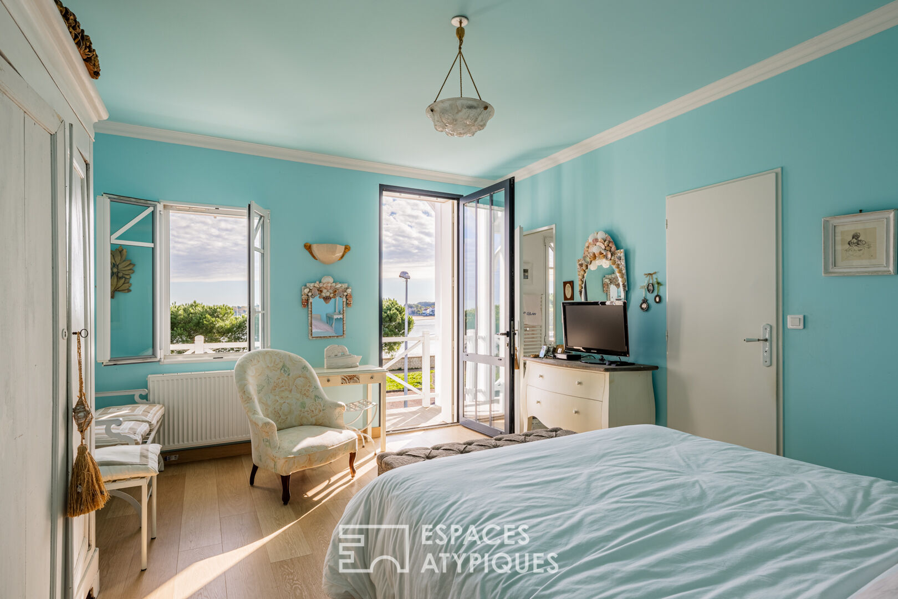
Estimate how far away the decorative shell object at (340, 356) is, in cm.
413.3
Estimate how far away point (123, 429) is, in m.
2.865
